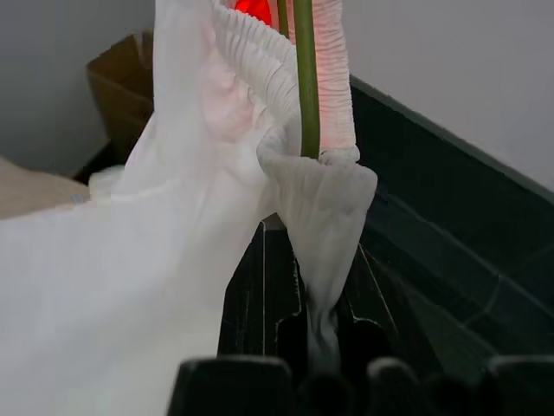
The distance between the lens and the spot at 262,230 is 7.2 cm.
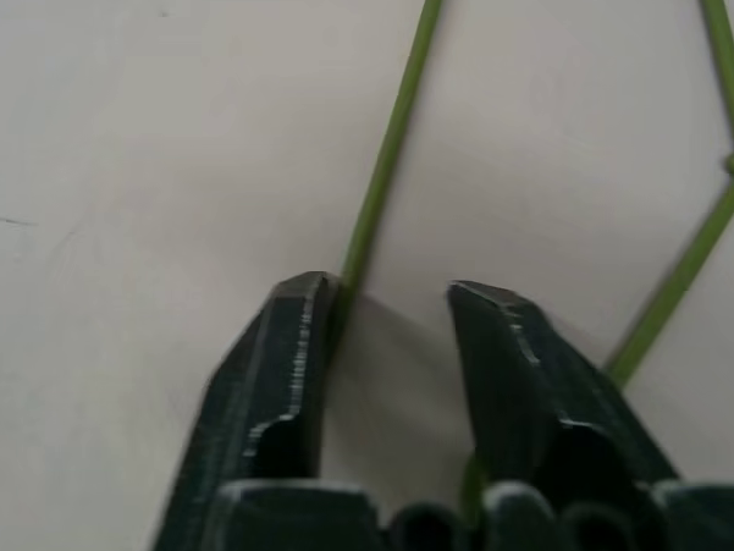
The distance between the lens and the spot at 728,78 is 12.0 cm.
